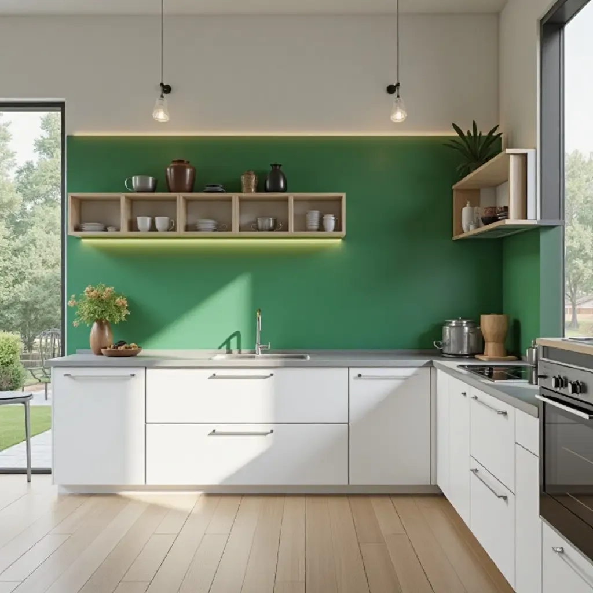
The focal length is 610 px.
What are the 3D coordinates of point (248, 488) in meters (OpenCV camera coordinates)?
(-0.29, 1.18, 3.78)

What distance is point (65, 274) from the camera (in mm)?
4285

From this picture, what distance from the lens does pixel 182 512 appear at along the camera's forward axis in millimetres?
3461

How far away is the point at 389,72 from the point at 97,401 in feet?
9.47

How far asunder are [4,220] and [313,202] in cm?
218

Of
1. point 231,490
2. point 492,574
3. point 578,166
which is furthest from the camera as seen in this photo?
point 231,490

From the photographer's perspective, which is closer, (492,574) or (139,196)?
(492,574)

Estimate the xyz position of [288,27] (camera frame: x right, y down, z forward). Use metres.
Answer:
(-0.05, -1.85, 4.21)

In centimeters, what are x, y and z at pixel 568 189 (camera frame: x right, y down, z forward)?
(146, -58, 329)

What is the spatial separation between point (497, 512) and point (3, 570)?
84.6 inches

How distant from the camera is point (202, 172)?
4211mm

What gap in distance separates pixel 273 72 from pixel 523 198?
1936mm

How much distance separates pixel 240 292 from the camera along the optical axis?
13.9 feet

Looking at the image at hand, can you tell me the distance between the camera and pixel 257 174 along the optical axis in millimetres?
4207

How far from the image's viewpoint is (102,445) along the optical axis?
3.71 meters

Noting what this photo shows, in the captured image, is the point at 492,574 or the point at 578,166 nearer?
the point at 492,574

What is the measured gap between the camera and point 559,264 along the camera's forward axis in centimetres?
335

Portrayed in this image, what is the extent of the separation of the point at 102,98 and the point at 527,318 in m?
3.15

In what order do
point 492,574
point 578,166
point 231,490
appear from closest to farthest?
point 492,574
point 578,166
point 231,490

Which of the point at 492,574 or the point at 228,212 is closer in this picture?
the point at 492,574

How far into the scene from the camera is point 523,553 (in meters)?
2.23

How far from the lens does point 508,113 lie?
13.0 feet

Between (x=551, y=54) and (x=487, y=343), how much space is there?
67.4 inches
